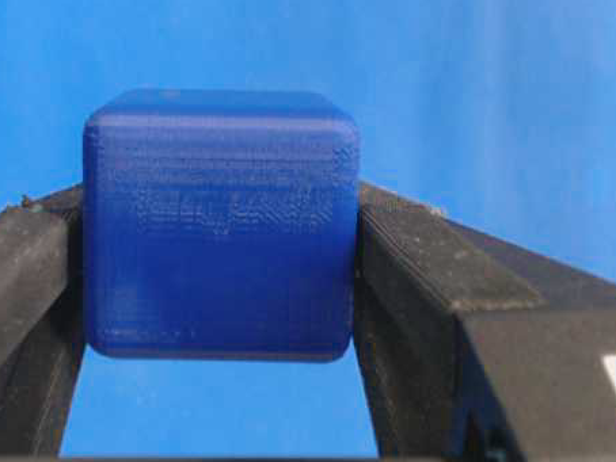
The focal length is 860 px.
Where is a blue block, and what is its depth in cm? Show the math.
Position in the image: (219, 209)
Endpoints: (84, 222), (355, 227)
Span in pixels = √((355 - 84)² + (227 - 222)²) = 271 px
Actual span ≈ 4.2 cm
Depth = focal length · actual span / span in pixels = 860 · 4.2 / 271 = 13.3 cm
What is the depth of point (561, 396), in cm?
8.7
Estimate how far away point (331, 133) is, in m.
0.130
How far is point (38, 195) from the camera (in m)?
0.387
